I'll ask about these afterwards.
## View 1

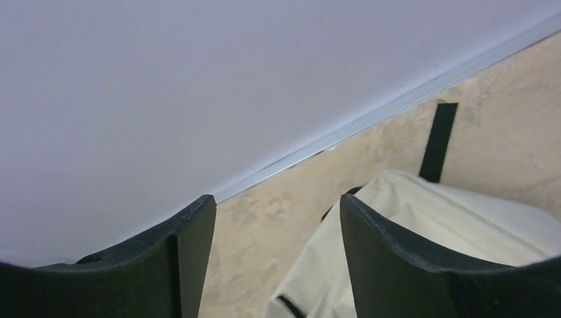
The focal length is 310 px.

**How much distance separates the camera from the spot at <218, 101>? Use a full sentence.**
From where the picture was taken, the spot at <218, 101> is about 17.0 inches away.

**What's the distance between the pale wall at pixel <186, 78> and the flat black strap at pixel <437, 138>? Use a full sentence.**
Measured point to point, the pale wall at pixel <186, 78> and the flat black strap at pixel <437, 138> are 13.0 inches apart.

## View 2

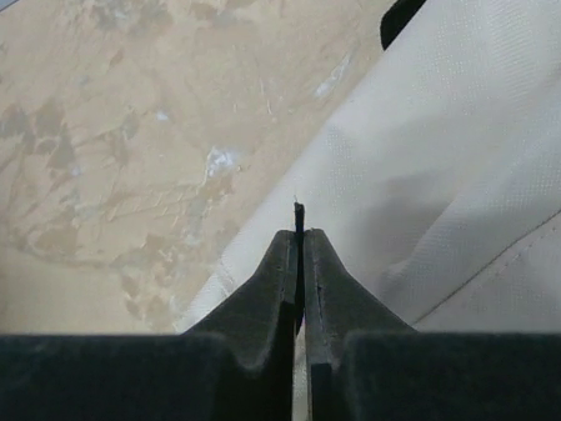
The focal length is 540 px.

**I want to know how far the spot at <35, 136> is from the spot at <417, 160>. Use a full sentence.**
The estimated distance from the spot at <417, 160> to the spot at <35, 136> is 10.2 inches.

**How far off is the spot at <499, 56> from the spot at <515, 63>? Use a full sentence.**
As the crow flies, the spot at <515, 63> to the spot at <499, 56> is 0.2 inches.

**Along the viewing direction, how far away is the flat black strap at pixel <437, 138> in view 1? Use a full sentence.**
In camera coordinates, the flat black strap at pixel <437, 138> in view 1 has a depth of 15.7 inches.

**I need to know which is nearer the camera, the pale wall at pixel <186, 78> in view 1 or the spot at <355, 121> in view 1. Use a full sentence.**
Comparing the pale wall at pixel <186, 78> in view 1 and the spot at <355, 121> in view 1, the smaller distance from the camera belongs to the pale wall at pixel <186, 78> in view 1.

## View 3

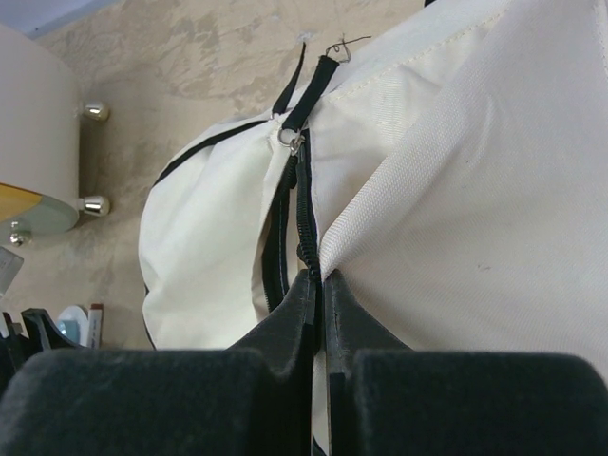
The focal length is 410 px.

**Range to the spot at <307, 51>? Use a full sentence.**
The distance between the lens and the spot at <307, 51> is 15.5 inches.

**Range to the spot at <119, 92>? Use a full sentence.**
Measured from the camera, the spot at <119, 92> is 21.1 inches away.

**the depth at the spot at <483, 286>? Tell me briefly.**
The spot at <483, 286> is at a depth of 8.0 inches.

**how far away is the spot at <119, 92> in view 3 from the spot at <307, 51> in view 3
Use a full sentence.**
A straight line from the spot at <307, 51> in view 3 to the spot at <119, 92> in view 3 would be 10.9 inches long.

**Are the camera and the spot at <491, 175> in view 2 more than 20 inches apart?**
no

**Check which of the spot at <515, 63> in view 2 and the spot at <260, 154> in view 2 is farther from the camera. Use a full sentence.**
Given the spot at <515, 63> in view 2 and the spot at <260, 154> in view 2, the farther one from the lens is the spot at <260, 154> in view 2.

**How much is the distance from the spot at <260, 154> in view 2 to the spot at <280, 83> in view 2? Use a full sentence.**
Between the spot at <260, 154> in view 2 and the spot at <280, 83> in view 2, the distance is 1.3 inches.

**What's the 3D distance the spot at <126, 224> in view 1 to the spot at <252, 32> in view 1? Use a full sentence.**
The spot at <126, 224> in view 1 and the spot at <252, 32> in view 1 are 21.5 inches apart.

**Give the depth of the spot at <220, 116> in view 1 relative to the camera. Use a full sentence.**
The estimated depth of the spot at <220, 116> in view 1 from the camera is 17.9 inches.

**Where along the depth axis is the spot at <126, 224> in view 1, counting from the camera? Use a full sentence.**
The image puts the spot at <126, 224> in view 1 at a depth of 27.3 inches.

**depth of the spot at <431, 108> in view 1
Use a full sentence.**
The z-distance from the camera to the spot at <431, 108> in view 1 is 16.6 inches.

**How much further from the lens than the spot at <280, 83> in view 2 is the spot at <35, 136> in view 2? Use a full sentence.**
Along the optical axis, the spot at <35, 136> in view 2 is offset behind the spot at <280, 83> in view 2 by 4.1 inches.

